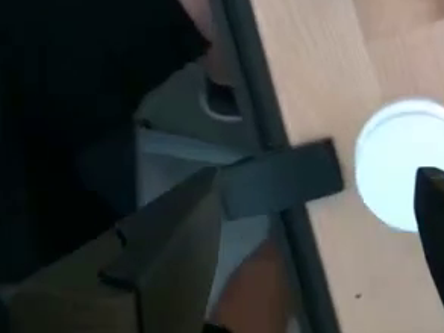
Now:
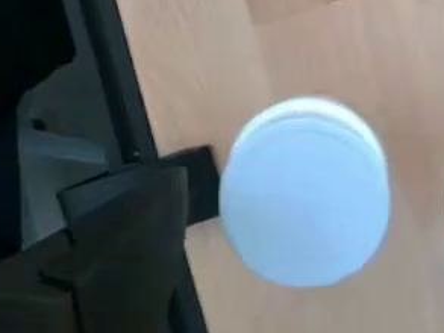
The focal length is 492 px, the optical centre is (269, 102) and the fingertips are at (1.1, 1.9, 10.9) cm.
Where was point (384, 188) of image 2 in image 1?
out of view
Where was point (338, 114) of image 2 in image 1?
[439, 113]
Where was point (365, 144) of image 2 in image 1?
out of view
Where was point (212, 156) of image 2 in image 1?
[334, 145]
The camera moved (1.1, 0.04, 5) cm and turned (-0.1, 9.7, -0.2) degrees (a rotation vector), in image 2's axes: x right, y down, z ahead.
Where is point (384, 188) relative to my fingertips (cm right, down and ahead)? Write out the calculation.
In image 1: out of view, so can't triangulate
Depth by eye: about 10.0 cm
Right of the camera = (x - centre x) * depth / focal length = (384 - 269) * 10.0 / 492 = 2.3 cm
Down from the camera = (y - centre y) * depth / focal length = (188 - 102) * 10.0 / 492 = 1.7 cm
Offset = (right, down, depth) - fingertips = (2.3, 1.7, 10.0) - (1.1, 1.9, 10.9) = (1.2, -0.2, -0.9) cm
Between the fingers? yes
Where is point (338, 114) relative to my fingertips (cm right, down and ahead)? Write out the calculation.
In image 1: (439, 113)
Lens distortion: small
Without the rotation = (439, 113) rotated by (0.1, -9.7, 0.2) degrees = (350, 112)
Disparity in x = 350 - 338 = 12 px
Pixels from centre = 350 - 269 = 81 px
Depth = (focal length * move right - pixels from centre * move ahead) / disparity = (492 * 1.1 - 81 * 5) / 12 = (541.2 - 405) / 12 = 136.2 / 12 = 11.3 cm
Right of the camera = (x - centre x) * depth / focal length = (338 - 269) * 11.3 / 492 = 1.6 cm
Down from the camera = (y - centre y) * depth / focal length = (114 - 102) * 11.3 / 492 = 0.3 cm
Offset = (right, down, depth) - fingertips = (1.6, 0.3, 11.3) - (1.1, 1.9, 10.9) = (0.5, -1.6, 0.4) cm
Between the fingers? maybe
